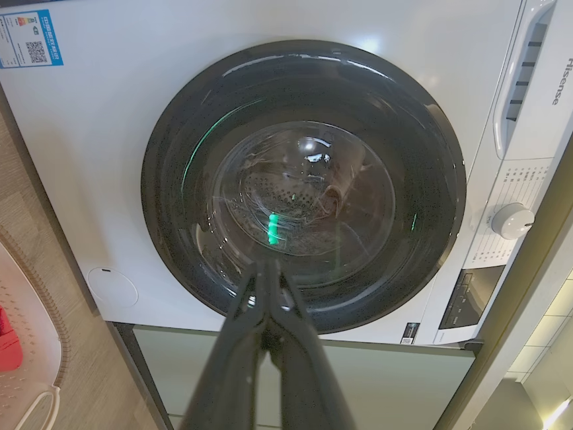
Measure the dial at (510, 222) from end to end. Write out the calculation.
Real size ~ 5.2 cm
Edge pixels: (502, 236), (522, 205)
Apparent size = sqrt((522 - 502)**2 + (236 - 205)**2) = 37 px
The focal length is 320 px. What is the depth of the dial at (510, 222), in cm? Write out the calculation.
Depth = focal length * real size / apparent size = 320 * 5.2 / 37 = 45.0 cm
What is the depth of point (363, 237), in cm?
52.5
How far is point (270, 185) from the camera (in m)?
0.51
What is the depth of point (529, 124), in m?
0.40
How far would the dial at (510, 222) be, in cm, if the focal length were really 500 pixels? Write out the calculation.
Depth = focal length * real size / apparent size = 500 * 5.2 / 37 = 70.3 cm
